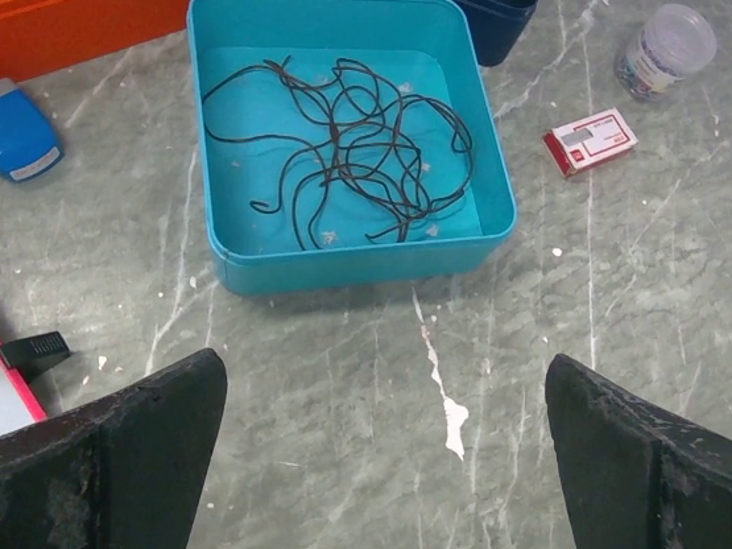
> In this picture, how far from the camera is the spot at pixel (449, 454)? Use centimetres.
~34.9 centimetres
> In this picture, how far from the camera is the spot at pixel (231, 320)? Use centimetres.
~35.3 centimetres
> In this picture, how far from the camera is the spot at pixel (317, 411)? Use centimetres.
~34.4 centimetres
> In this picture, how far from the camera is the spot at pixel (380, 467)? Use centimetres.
~33.9 centimetres
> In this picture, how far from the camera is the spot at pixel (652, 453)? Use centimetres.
~8.2 centimetres
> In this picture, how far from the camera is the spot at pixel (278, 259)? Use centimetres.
~31.2 centimetres
